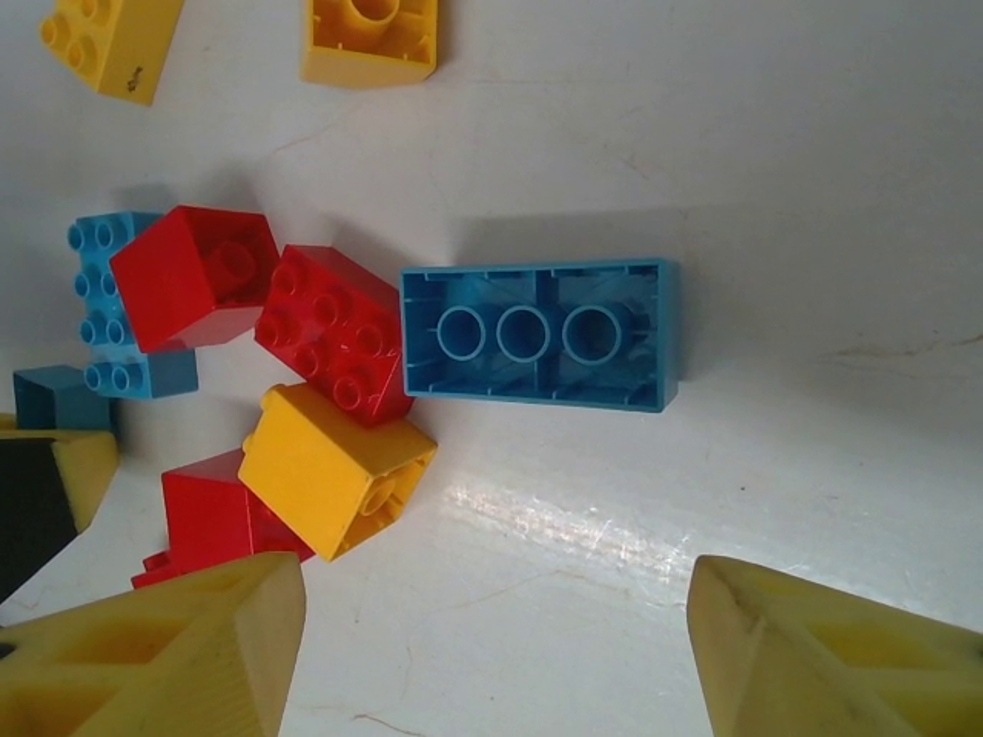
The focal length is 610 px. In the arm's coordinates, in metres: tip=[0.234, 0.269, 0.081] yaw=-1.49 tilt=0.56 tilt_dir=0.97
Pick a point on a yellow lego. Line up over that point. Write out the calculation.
Yellow lego: pixel (340, 479)
Going straight down, the gripper lands at: (612, 470)
Offset right in the image ≈ -0.061 m
Offset up in the image ≈ -0.003 m
Image right, in the arm's axes = (cos(yaw), sin(yaw)) = (cos(-1.49), sin(-1.49)) = (0.081, -0.997)
Image up, in the arm's axes = (-sin(yaw), cos(yaw)) = (0.997, 0.081)
Move = offset right × image right + offset up × image up = -0.061 × (0.081, -0.997) + (-0.003) × (0.997, 0.081) = (-0.008, 0.061) m
Goal = tip + move = (0.234, 0.269) + (-0.008, 0.061) = (0.226, 0.330) m
Distance to move = √((-0.008)² + 0.061²) = 0.062 m
Lined up before moving (within 0.02 m)? 0.062 ≥ 0.02, so no
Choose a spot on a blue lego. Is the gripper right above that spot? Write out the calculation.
Blue lego: pixel (541, 333)
Going straight down, the gripper lands at: (612, 470)
Offset right in the image ≈ -0.013 m
Offset up in the image ≈ 0.035 m
Image right, in the arm's axes = (cos(yaw), sin(yaw)) = (cos(-1.49), sin(-1.49)) = (0.081, -0.997)
Image up, in the arm's axes = (-sin(yaw), cos(yaw)) = (0.997, 0.081)
Move = offset right × image right + offset up × image up = -0.013 × (0.081, -0.997) + 0.035 × (0.997, 0.081) = (0.034, 0.016) m
Goal = tip + move = (0.234, 0.269) + (0.034, 0.016) = (0.268, 0.285) m
Distance to move = √(0.034² + 0.016²) = 0.038 m
Lined up (within 0.02 m)? 0.038 ≥ 0.02, so no
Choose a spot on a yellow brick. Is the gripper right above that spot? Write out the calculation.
Yellow brick: pixel (114, 42)
Going straight down, the gripper lands at: (612, 470)
Offset right in the image ≈ -0.158 m
Offset up in the image ≈ 0.124 m
Image right, in the arm's axes = (cos(yaw), sin(yaw)) = (cos(-1.49), sin(-1.49)) = (0.081, -0.997)
Image up, in the arm's axes = (-sin(yaw), cos(yaw)) = (0.997, 0.081)
Move = offset right × image right + offset up × image up = -0.158 × (0.081, -0.997) + 0.124 × (0.997, 0.081) = (0.111, 0.168) m
Goal = tip + move = (0.234, 0.269) + (0.111, 0.168) = (0.345, 0.437) m
Distance to move = √(0.111² + 0.168²) = 0.201 m
Lined up (within 0.02 m)? 0.201 ≥ 0.02, so no
